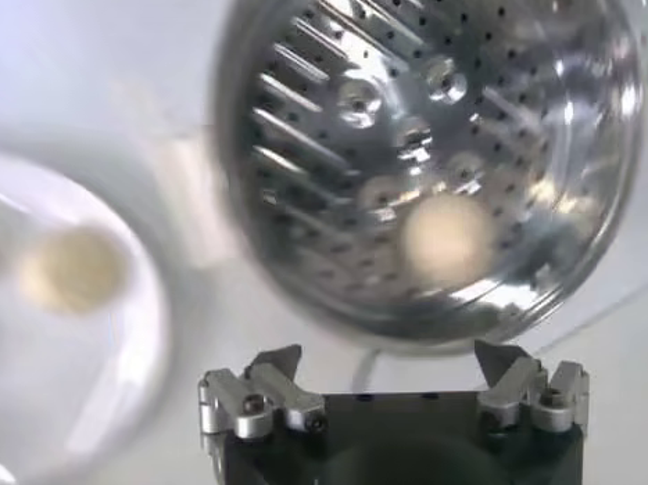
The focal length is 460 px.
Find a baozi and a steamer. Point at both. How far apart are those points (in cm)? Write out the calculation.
Baozi: at (446, 232), depth ≈ 34.7 cm
Steamer: at (348, 214), depth ≈ 35.8 cm
Offset across the image ≈ 7.5 cm
Depth offset = 35.8 - 34.7 = 1.1 cm
Distance = √(offset across the image² + depth offset²) = √(7.5² + 1.1²) = 7.6 cm
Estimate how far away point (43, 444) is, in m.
0.461
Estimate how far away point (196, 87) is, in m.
0.458
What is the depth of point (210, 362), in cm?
49.7
